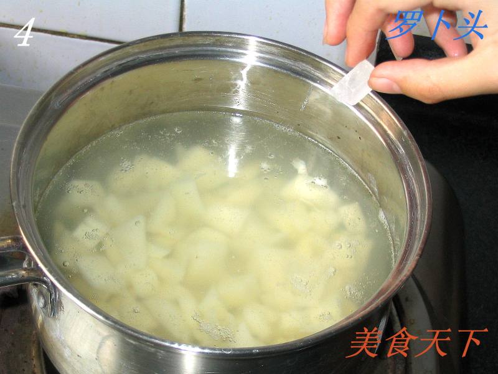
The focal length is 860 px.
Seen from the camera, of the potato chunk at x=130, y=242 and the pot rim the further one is the potato chunk.
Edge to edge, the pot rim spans 180 mm.
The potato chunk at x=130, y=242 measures 23 mm across.
